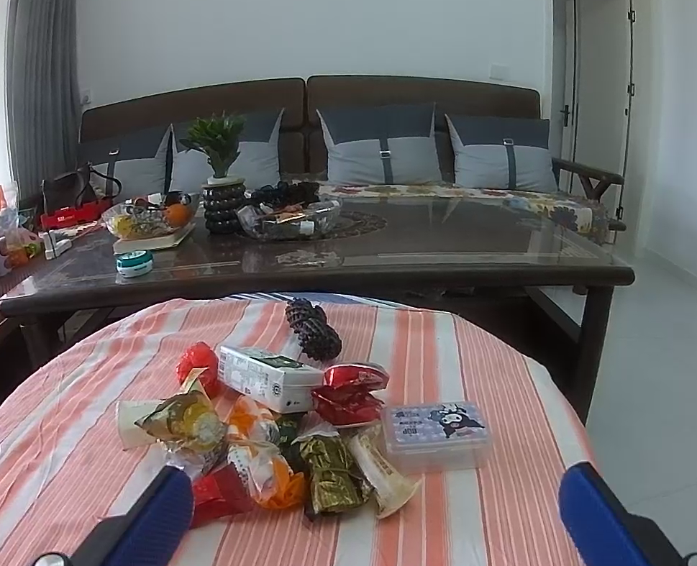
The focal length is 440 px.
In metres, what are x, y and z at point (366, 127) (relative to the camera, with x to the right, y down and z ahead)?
(0.081, -0.781, 2.119)

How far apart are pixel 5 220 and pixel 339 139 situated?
1.530 m

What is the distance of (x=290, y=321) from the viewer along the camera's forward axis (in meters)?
0.563

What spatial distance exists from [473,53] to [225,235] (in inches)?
77.19

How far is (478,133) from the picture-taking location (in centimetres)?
214.1

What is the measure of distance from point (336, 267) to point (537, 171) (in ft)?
5.780

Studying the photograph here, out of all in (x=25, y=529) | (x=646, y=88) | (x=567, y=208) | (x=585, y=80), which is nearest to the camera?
(x=25, y=529)

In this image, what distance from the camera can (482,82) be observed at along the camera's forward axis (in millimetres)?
2261

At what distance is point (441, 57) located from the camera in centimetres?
221.2

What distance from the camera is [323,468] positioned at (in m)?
0.313

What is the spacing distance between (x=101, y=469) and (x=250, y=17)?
241.9 centimetres

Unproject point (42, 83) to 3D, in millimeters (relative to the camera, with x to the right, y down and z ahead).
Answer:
(-1659, -1165, 1806)

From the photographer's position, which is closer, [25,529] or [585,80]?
[25,529]

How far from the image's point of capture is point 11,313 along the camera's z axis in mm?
720

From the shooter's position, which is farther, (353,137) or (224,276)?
(353,137)

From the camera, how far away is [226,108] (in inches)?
85.60

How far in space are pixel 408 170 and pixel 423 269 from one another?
58.58 inches

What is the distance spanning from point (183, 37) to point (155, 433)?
2454 mm

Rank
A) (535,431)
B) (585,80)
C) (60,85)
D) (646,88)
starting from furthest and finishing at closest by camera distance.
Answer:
(585,80) → (646,88) → (60,85) → (535,431)

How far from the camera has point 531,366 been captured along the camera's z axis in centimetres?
49.7

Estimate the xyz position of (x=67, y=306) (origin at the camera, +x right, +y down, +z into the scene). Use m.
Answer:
(-0.535, 0.024, 0.722)

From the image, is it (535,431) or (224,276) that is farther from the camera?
(224,276)

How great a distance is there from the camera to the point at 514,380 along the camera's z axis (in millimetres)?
468
